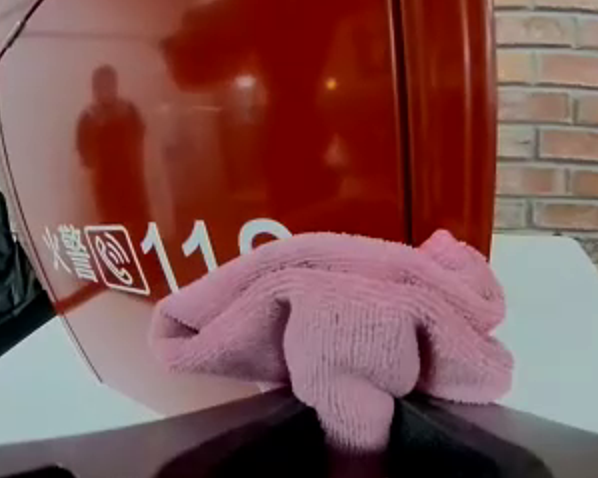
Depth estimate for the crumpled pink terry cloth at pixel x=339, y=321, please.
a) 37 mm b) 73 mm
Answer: b) 73 mm
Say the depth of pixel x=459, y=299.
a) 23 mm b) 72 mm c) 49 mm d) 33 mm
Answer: b) 72 mm
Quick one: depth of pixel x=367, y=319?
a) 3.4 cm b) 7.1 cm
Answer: b) 7.1 cm
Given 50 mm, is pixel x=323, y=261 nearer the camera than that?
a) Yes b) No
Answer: b) No
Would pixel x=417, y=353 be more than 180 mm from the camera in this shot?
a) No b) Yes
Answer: a) No
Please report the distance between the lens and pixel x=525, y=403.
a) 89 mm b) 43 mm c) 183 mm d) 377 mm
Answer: c) 183 mm
